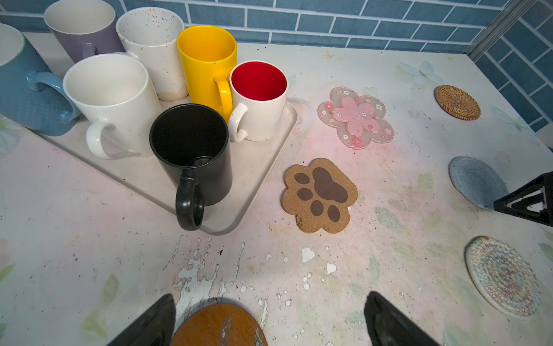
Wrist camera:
### Moving the brown disc coaster @ <456, 101> away from the photo's centre by pulling: which side is the puller on, left or right?
right

### To drag the brown disc coaster @ <456, 101> toward the middle of the image, which side of it do you hold, left or right?
left

